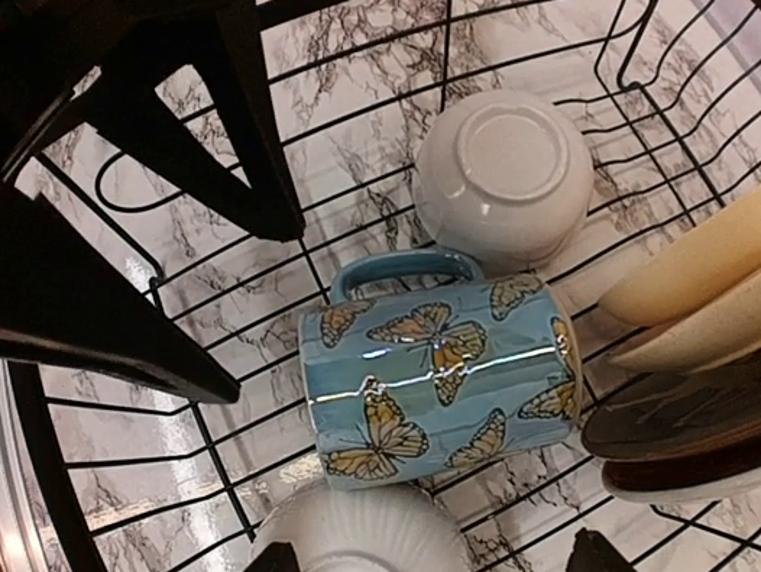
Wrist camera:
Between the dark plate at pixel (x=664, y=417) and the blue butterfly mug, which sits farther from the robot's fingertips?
the dark plate
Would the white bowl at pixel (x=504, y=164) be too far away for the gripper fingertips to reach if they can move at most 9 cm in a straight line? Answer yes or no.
yes
